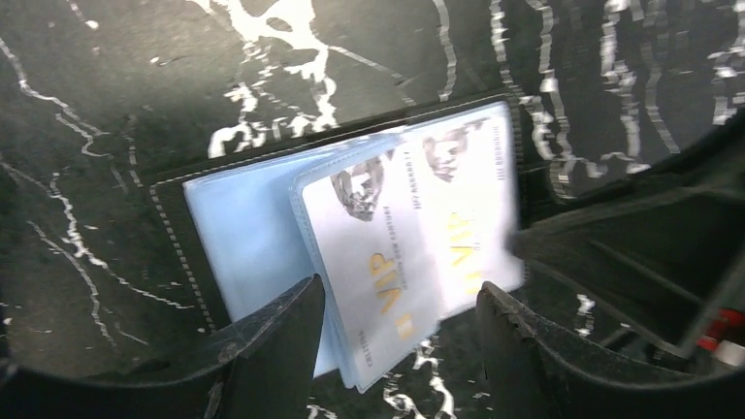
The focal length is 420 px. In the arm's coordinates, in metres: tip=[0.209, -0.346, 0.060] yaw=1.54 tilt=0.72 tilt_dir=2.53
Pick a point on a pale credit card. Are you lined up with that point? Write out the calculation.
Pale credit card: at (361, 203)
Where the gripper would land if lowered straight down: (373, 265)
Gap right in the image ~ -0.005 m
Gap up in the image ~ 0.026 m
Image right, in the arm's axes = (cos(yaw), sin(yaw)) = (cos(1.54), sin(1.54)) = (0.031, 1.000)
Image up, in the arm's axes = (-sin(yaw), cos(yaw)) = (-1.000, 0.031)
Move = gap right * image right + gap up * image up = -0.005 * (0.031, 1.000) + 0.026 * (-1.000, 0.031) = (-0.026, -0.004) m
New position = tip + move = (0.209, -0.346) + (-0.026, -0.004) = (0.183, -0.350) m
Distance to move = sqrt((-0.026)**2 + (-0.004)**2) = 0.026 m
Lined up (within 0.02 m)? 0.026 >= 0.02, so no
